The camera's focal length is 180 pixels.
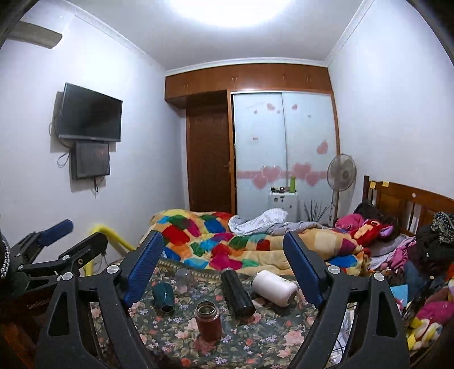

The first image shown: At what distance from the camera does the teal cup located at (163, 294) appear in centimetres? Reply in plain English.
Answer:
Somewhere near 45 centimetres.
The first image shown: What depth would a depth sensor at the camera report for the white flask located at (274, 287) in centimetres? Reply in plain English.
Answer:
It's 44 centimetres away.
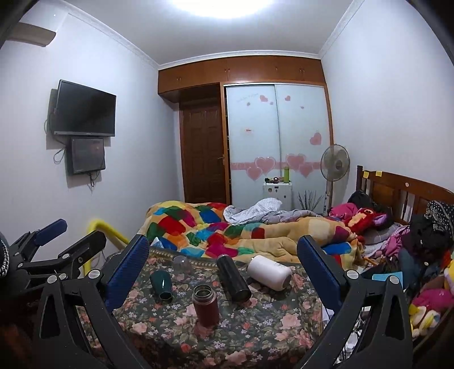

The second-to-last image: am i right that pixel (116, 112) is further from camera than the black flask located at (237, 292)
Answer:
Yes.
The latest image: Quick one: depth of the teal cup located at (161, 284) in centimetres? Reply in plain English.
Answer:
About 46 centimetres.
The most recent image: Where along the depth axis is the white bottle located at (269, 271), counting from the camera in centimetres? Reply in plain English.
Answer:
The camera is 47 centimetres from the white bottle located at (269, 271).
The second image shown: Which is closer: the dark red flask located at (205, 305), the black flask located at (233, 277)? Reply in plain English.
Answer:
Going with the dark red flask.
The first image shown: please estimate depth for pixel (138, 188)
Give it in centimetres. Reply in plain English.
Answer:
About 194 centimetres.
